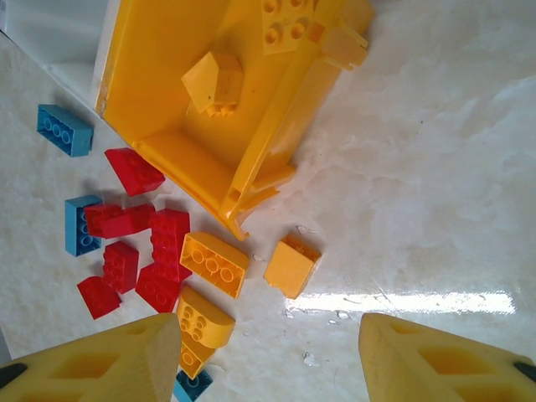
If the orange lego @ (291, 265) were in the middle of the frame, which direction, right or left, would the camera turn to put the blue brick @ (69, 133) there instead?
Left
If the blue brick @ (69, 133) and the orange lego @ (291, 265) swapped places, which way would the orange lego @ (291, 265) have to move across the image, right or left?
Left
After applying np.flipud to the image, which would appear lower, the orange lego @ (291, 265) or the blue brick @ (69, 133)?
The blue brick
